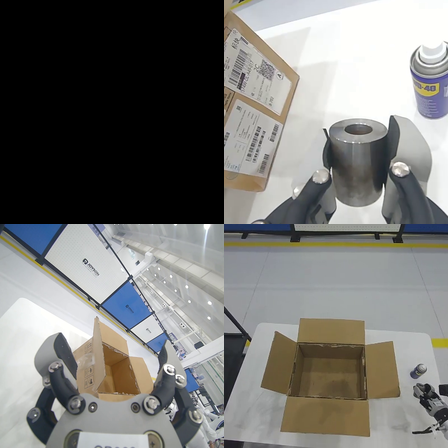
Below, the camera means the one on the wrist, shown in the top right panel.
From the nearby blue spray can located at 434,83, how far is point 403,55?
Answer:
14.4 cm
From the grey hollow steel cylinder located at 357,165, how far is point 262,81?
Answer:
28.1 cm
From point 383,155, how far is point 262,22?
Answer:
239.8 cm
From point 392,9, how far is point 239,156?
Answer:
37.3 cm
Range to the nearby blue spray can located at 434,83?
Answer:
16.2 cm
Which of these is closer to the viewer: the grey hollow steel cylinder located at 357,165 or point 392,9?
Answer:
the grey hollow steel cylinder located at 357,165
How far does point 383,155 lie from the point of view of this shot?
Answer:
9.6 cm
